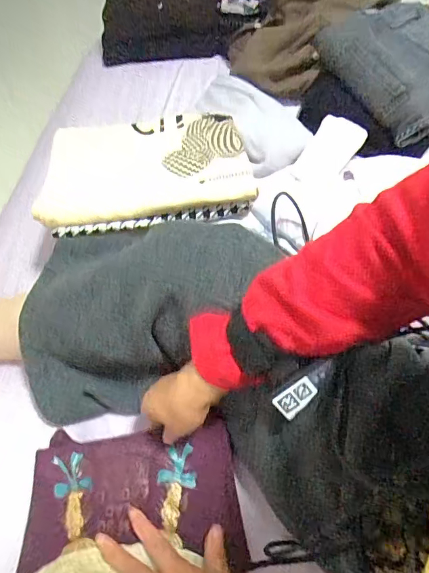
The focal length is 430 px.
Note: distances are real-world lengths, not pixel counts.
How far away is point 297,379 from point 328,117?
44.8cm

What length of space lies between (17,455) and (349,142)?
0.625 metres

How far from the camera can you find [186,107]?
79.5cm

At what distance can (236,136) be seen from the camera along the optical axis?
59.1 centimetres

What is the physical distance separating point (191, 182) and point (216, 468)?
1.117ft

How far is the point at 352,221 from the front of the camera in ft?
1.044

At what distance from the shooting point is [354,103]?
63.9 centimetres

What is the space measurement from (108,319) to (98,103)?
51.4 cm

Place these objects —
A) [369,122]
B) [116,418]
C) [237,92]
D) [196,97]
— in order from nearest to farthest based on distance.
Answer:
[116,418] < [369,122] < [237,92] < [196,97]

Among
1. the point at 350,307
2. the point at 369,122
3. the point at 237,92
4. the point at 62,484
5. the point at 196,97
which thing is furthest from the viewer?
the point at 196,97

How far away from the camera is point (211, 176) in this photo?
21.07 inches

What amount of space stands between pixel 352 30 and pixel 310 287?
0.535 m

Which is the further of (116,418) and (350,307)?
(116,418)

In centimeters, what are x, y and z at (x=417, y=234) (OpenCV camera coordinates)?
(12.8, -3.3, 27.4)

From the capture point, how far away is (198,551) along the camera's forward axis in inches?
16.13

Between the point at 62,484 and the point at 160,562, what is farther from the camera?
the point at 62,484

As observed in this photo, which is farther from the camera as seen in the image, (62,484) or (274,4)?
(274,4)

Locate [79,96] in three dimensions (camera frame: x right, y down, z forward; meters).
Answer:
(-0.248, -0.349, 0.794)

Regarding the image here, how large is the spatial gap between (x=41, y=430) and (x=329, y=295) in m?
0.398

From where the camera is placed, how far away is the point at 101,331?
1.555ft

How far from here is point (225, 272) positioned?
416 mm

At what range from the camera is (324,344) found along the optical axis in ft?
1.110

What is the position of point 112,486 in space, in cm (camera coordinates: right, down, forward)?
(-10.6, 20.8, 44.3)
